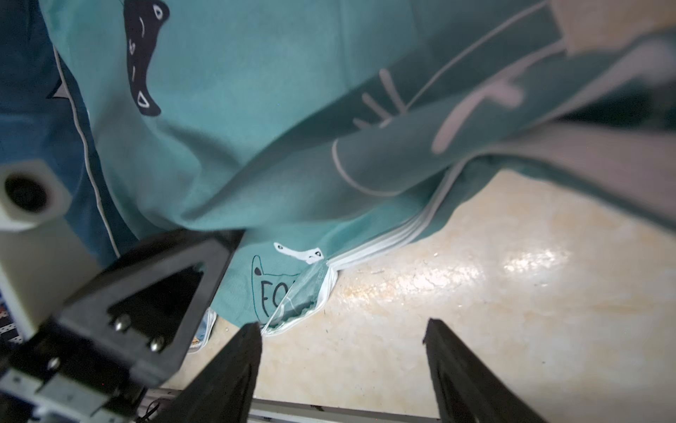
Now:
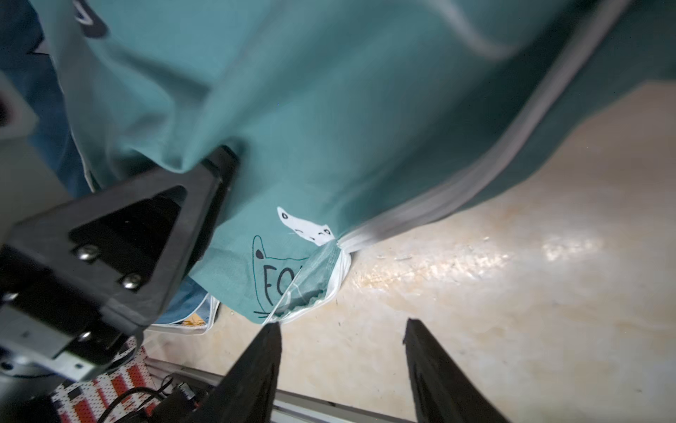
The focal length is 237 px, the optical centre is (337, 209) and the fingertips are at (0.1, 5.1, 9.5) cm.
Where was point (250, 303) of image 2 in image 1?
[248, 315]
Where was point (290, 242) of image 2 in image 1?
[285, 260]
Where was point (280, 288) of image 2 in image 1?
[275, 301]
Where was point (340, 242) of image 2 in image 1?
[329, 262]
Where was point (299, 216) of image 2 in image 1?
[291, 248]
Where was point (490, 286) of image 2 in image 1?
[441, 291]
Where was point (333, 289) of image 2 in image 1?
[322, 300]
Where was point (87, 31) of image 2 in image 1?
[142, 111]
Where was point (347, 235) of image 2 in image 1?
[335, 258]
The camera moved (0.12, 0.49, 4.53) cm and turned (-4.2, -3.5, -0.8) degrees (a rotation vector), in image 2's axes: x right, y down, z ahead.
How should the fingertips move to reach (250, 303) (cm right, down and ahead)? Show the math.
Same point in image 1: (248, 315)
Lens distortion: small
Without the rotation = (248, 315) rotated by (4.2, 3.5, 0.8) degrees = (265, 292)
Shift in x = 265 - 250 = 15 px
Pixels from centre = 265 - 337 = -72 px
Depth = (focal length * move right - pixels from centre * move ahead) / shift = (237 * 0.12 - (-72) * 4.53) / 15 = (28.44 - (-326.16)) / 15 = 354.6 / 15 = 23.6 cm
Right of the camera ≈ -8.7 cm
Down from the camera ≈ 8.7 cm
Offset = (right, down, depth) - fingertips = (-8.7, 8.7, 23.6) - (0.1, 5.1, 9.5) = (-8.8, 3.6, 14.1) cm
Between the fingers? no
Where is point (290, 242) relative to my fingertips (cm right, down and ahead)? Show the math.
Same point in image 1: (285, 260)
Lens distortion: small
Without the rotation = (285, 260) rotated by (4.2, 3.5, 0.8) degrees = (300, 241)
Shift in x = 300 - 290 = 10 px
Pixels from centre = 300 - 337 = -37 px
Depth = (focal length * move right - pixels from centre * move ahead) / shift = (237 * 0.12 - (-37) * 4.53) / 10 = (28.44 - (-167.61)) / 10 = 196.05 / 10 = 19.6 cm
Right of the camera ≈ -3.9 cm
Down from the camera ≈ 2.5 cm
Offset = (right, down, depth) - fingertips = (-3.9, 2.5, 19.6) - (0.1, 5.1, 9.5) = (-4.0, -2.6, 10.1) cm
Between the fingers? no
